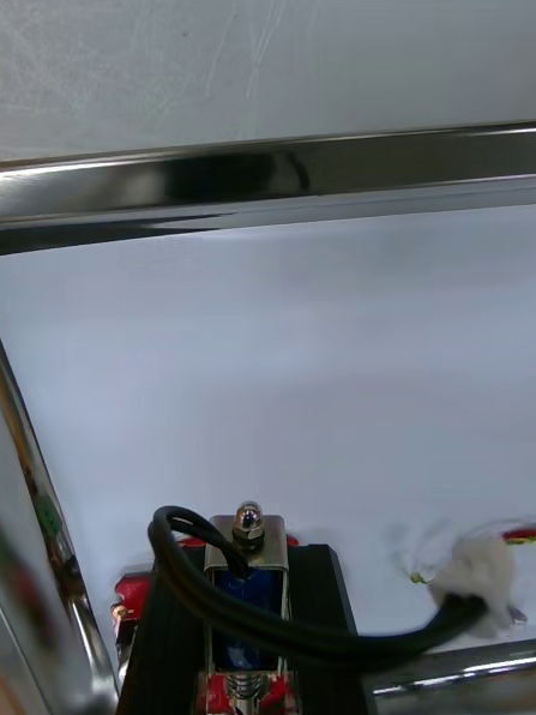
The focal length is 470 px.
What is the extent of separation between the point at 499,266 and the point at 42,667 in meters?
0.20

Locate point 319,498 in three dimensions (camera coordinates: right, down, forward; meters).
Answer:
(0.019, 0.051, 0.174)

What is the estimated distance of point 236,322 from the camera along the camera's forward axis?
0.14m

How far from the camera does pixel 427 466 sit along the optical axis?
0.17m

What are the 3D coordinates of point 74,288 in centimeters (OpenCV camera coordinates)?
(-5.3, -1.9, 12.6)

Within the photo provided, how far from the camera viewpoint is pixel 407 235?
134 mm

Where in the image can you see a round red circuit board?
(134, 592)

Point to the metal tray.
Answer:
(273,170)

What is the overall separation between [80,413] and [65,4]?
0.351ft

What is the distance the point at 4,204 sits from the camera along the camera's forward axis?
3.53 inches

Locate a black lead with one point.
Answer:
[333, 643]

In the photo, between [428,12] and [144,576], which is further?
[144,576]

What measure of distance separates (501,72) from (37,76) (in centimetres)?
11.5

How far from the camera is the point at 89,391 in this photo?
0.463 feet

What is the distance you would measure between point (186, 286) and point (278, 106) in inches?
2.06

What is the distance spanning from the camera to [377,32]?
11.1 cm

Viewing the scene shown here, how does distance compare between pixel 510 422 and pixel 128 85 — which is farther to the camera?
pixel 510 422

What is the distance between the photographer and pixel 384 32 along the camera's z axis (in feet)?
0.36

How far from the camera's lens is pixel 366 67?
4.49 inches

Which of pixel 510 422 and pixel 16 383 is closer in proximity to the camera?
pixel 16 383
